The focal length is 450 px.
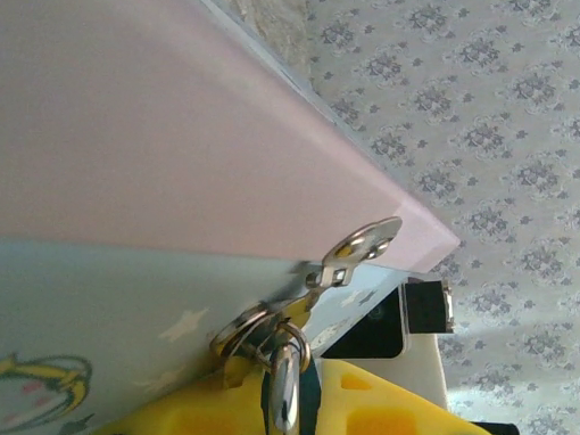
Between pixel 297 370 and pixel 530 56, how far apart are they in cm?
66.0

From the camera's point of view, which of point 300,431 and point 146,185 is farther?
point 300,431

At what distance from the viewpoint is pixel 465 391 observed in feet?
2.104

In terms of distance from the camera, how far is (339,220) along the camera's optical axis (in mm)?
75

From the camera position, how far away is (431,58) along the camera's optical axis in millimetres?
634

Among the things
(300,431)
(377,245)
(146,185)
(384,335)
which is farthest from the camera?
(384,335)

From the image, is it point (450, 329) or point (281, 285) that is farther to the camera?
point (450, 329)

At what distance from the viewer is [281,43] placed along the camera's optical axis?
50.1 centimetres

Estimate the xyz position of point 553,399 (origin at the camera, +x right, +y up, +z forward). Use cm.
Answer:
(36.1, -24.9, 60.8)

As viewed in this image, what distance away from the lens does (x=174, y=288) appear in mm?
61

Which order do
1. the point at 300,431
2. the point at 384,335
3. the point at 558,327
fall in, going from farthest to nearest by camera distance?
the point at 558,327, the point at 384,335, the point at 300,431

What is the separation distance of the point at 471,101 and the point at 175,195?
64.9 cm

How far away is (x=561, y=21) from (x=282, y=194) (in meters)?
0.680

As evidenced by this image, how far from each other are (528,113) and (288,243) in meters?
0.636

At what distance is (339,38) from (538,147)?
32.1cm

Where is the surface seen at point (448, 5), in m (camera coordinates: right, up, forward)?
(0.221, 0.296, 0.624)

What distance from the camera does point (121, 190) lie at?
46 mm

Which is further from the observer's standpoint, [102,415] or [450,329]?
[450,329]

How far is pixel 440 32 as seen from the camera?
0.629 meters

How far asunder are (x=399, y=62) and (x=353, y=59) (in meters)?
0.068

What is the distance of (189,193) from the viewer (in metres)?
0.052

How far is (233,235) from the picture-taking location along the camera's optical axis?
61mm

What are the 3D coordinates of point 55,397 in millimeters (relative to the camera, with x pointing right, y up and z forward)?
(-33, -25, 61)
